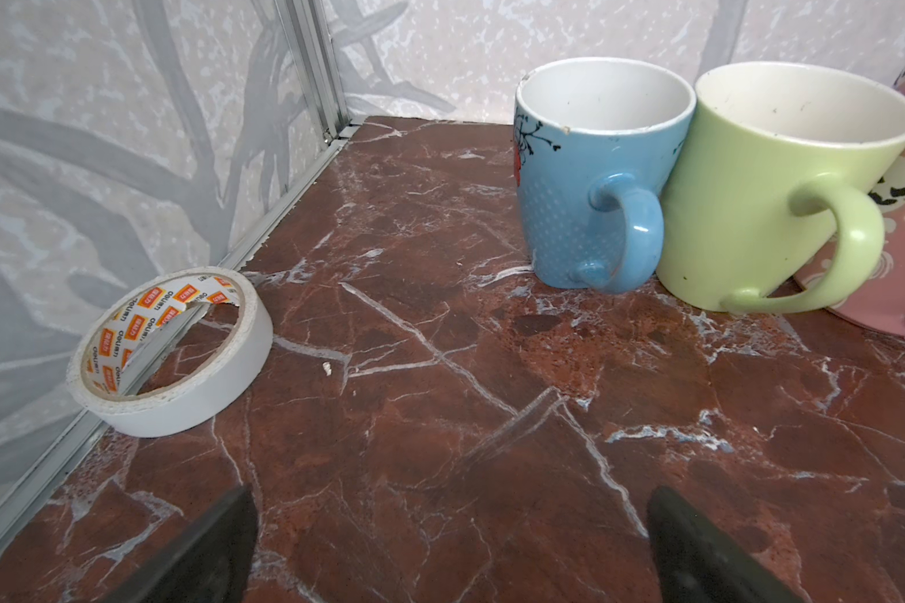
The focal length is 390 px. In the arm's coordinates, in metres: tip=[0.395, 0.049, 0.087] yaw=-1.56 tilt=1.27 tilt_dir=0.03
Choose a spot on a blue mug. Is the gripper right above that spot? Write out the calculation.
Blue mug: pixel (594, 185)
Going straight down, the gripper lands at: (466, 588)
Gap right in the picture ≈ 0.065 m
Gap up in the picture ≈ 0.122 m
Picture right, in the arm's axes = (cos(yaw), sin(yaw)) = (cos(-1.56), sin(-1.56)) = (0.011, -1.000)
Picture up, in the arm's axes = (-sin(yaw), cos(yaw)) = (1.000, 0.011)
Move = gap right * picture right + gap up * picture up = 0.065 * (0.011, -1.000) + 0.122 * (1.000, 0.011) = (0.123, -0.064) m
New position = tip + move = (0.395, 0.049) + (0.123, -0.064) = (0.518, -0.015) m
Length of the move = sqrt(0.123^2 + (-0.064)^2) = 0.139 m
Lined up (within 0.02 m)? 0.139 >= 0.02, so no
